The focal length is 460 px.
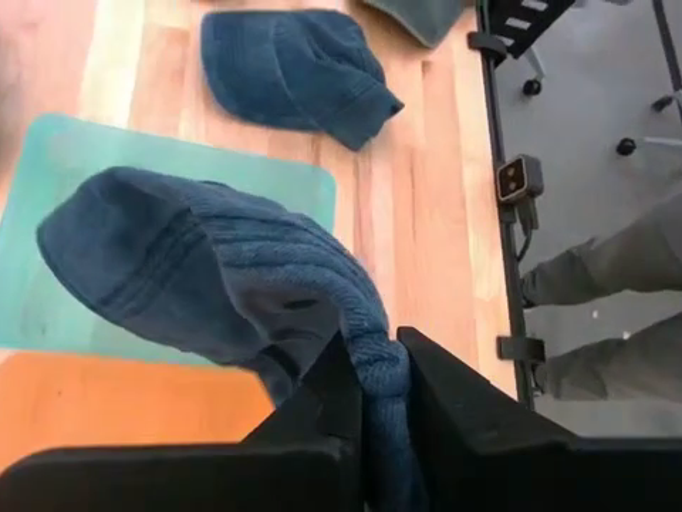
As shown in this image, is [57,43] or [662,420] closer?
[57,43]

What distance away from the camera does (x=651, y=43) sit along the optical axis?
2.232m

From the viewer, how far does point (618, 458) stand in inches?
1.40

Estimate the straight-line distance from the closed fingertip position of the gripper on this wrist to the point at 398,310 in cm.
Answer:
37.6

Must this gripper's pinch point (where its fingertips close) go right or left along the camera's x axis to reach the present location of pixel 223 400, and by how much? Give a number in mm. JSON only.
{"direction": "left", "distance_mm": 111}

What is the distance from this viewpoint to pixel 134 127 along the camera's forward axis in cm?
45.0

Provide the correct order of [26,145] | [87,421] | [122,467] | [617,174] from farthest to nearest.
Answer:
[617,174] > [26,145] > [87,421] > [122,467]

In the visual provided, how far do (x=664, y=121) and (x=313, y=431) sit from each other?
2562mm

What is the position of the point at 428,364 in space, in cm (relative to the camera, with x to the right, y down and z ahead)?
(1.6, 2.0, 8.3)

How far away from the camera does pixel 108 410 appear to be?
1.219 ft

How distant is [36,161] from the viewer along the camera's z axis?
0.411 metres

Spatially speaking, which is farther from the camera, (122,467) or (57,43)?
(57,43)

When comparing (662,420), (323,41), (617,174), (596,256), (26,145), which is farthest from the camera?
(617,174)

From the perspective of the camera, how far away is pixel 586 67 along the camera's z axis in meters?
2.024

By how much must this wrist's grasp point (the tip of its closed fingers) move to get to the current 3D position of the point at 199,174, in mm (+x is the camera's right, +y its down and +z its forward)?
(-149, -102, 347)

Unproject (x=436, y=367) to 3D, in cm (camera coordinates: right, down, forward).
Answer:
(1.7, 2.0, 8.1)

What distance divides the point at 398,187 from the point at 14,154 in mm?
380

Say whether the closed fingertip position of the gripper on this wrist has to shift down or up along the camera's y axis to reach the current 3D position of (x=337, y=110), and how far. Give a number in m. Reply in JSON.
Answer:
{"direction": "up", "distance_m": 0.170}

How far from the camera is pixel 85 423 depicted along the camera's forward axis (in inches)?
14.33

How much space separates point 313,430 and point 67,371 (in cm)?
38.8

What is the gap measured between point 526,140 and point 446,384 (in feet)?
6.238

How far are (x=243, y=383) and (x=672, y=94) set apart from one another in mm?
2458

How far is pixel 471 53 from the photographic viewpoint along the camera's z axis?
2.067 ft

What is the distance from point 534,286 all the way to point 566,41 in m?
1.292

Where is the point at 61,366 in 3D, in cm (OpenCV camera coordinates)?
(-23.0, 9.1, 37.1)

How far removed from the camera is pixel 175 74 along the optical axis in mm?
481

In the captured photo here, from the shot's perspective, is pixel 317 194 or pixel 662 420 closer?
pixel 317 194
